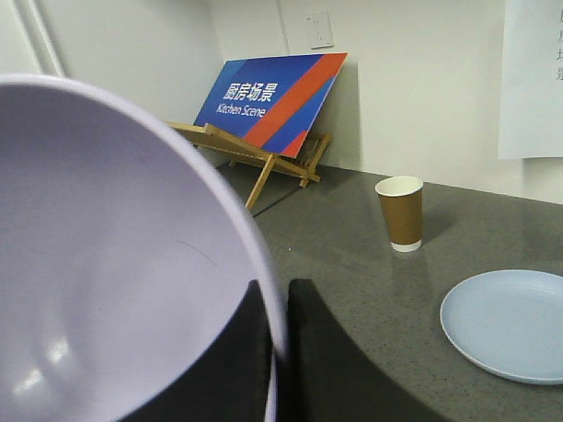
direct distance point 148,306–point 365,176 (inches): 46.9
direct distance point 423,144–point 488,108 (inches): 6.8
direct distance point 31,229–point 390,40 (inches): 42.0
